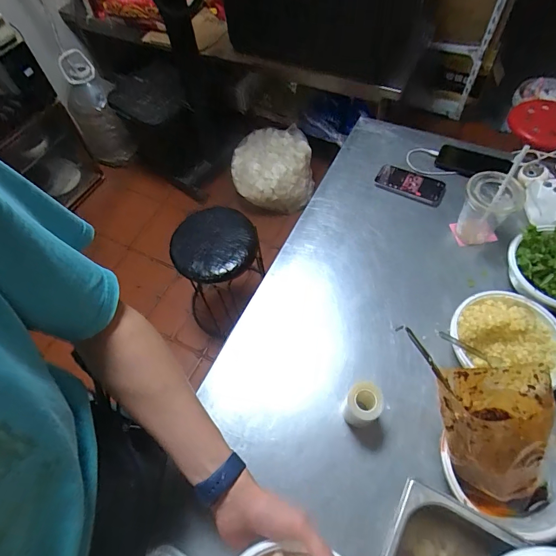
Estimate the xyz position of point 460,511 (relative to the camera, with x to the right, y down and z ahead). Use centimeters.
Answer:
(22.2, 28.4, 45.5)

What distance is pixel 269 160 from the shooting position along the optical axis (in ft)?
5.47

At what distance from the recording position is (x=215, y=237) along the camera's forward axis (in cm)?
119.9

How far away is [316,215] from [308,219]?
23 mm

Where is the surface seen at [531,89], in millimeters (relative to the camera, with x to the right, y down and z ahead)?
(1542, -1151, 2275)

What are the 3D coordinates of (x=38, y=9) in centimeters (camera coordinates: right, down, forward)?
(-91.9, -103.0, 143.6)

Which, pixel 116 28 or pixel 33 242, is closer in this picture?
pixel 33 242

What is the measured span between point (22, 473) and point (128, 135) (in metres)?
1.73

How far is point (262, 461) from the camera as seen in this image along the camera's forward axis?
60.0cm

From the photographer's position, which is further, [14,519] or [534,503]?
[534,503]

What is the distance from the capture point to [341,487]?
1.848 feet

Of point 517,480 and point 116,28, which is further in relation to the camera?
point 116,28

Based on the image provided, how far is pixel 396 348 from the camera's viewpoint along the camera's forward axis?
0.67m

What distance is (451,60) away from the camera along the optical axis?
81.51 inches

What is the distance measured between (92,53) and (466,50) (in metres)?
1.90

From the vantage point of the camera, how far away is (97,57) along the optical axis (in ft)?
5.71

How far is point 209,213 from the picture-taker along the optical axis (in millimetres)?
1267

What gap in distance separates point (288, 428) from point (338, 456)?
0.296 feet

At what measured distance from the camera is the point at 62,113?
5.002ft

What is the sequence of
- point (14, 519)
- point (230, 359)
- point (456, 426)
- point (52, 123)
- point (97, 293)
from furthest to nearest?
point (52, 123) → point (230, 359) → point (456, 426) → point (97, 293) → point (14, 519)

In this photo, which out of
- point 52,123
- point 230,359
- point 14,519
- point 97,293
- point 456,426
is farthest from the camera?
point 52,123

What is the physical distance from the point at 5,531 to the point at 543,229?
0.88 meters

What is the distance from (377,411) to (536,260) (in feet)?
1.36
